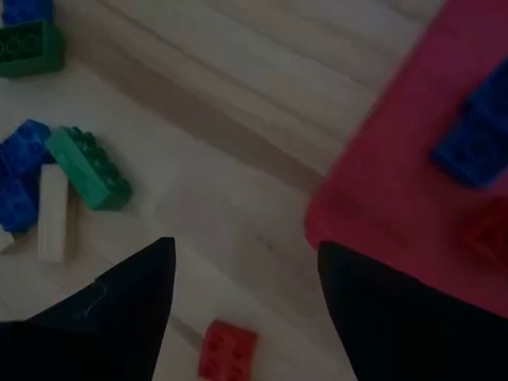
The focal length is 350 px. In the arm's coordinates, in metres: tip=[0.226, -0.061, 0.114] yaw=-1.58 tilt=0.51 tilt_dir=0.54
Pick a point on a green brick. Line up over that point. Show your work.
Green brick: pixel (87, 167)
Spot straight below the gripper: (287, 232)
Gap right in the picture ≈ -0.130 m
Gap up in the picture ≈ 0.043 m
Picture right, in the arm's axes = (cos(yaw), sin(yaw)) = (cos(-1.58), sin(-1.58)) = (-0.009, -1.000)
Picture up, in the arm's axes = (-sin(yaw), cos(yaw)) = (1.000, -0.009)
Move = gap right · picture right + gap up · picture up = -0.130 · (-0.009, -1.000) + 0.043 · (1.000, -0.009) = (0.044, 0.130) m
Target = tip + move = (0.226, -0.061) + (0.044, 0.130) = (0.270, 0.069) m
Length of the move = √(0.044² + 0.130²) = 0.137 m
Already lined up (within 0.02 m)? 0.137 ≥ 0.02, so no
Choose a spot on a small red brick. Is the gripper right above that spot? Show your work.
Small red brick: pixel (228, 349)
Spot straight below the gripper: (287, 232)
Gap right in the picture ≈ -0.036 m
Gap up in the picture ≈ -0.073 m
Picture right, in the arm's axes = (cos(yaw), sin(yaw)) = (cos(-1.58), sin(-1.58)) = (-0.009, -1.000)
Picture up, in the arm's axes = (-sin(yaw), cos(yaw)) = (1.000, -0.009)
Move = gap right · picture right + gap up · picture up = -0.036 · (-0.009, -1.000) + (-0.073) · (1.000, -0.009) = (-0.073, 0.037) m
Target = tip + move = (0.226, -0.061) + (-0.073, 0.037) = (0.153, -0.024) m
Length of the move = √((-0.073)² + 0.037²) = 0.082 m
Lined up (within 0.02 m)? 0.082 ≥ 0.02, so no
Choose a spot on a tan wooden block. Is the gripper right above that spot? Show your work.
Tan wooden block: pixel (52, 212)
Spot straight below the gripper: (287, 232)
Gap right in the picture ≈ -0.172 m
Gap up in the picture ≈ 0.012 m
Picture right, in the arm's axes = (cos(yaw), sin(yaw)) = (cos(-1.58), sin(-1.58)) = (-0.009, -1.000)
Picture up, in the arm's axes = (-sin(yaw), cos(yaw)) = (1.000, -0.009)
Move = gap right · picture right + gap up · picture up = -0.172 · (-0.009, -1.000) + 0.012 · (1.000, -0.009) = (0.014, 0.172) m
Target = tip + move = (0.226, -0.061) + (0.014, 0.172) = (0.240, 0.111) m
Length of the move = √(0.014² + 0.172²) = 0.173 m
Lined up (within 0.02 m)? 0.173 ≥ 0.02, so no
